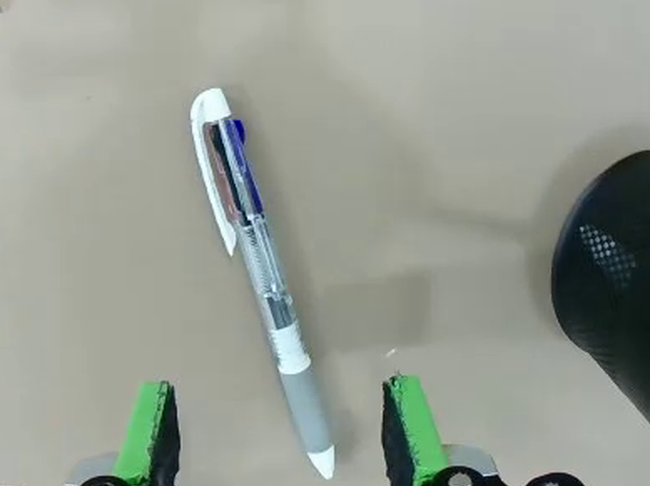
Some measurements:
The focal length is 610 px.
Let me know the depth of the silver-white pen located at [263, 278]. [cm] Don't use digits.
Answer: Eighteen centimetres.
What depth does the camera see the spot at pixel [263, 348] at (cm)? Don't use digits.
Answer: Twenty centimetres.
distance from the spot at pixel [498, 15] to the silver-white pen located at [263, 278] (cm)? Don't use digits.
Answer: Eleven centimetres.
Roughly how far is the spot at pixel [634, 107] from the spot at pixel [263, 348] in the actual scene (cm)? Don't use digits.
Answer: Fifteen centimetres.
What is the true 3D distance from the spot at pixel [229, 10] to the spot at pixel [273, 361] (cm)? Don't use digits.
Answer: Eleven centimetres.
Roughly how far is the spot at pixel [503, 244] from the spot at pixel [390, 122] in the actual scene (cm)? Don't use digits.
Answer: Six centimetres.
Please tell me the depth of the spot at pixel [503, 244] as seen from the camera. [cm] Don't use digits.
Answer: Nineteen centimetres.
